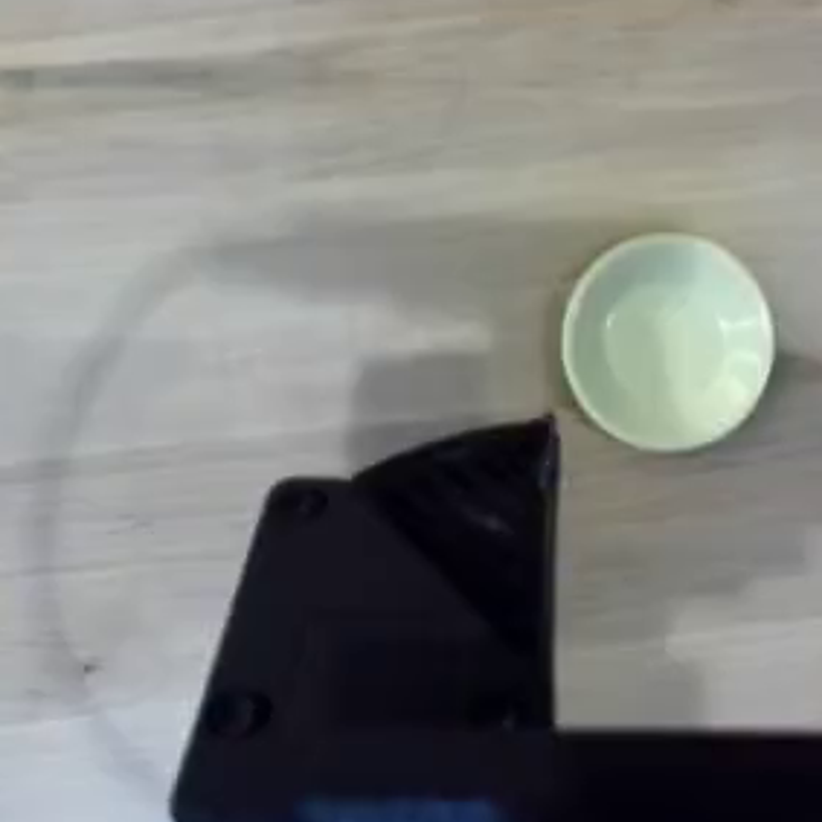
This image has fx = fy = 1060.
Give me the range from the camera to the pale yellow-green dish located at column 669, row 344. Use inches. Digits only. 15.7
need width of the pale yellow-green dish located at column 669, row 344
Use inches. Digits only. 3.2
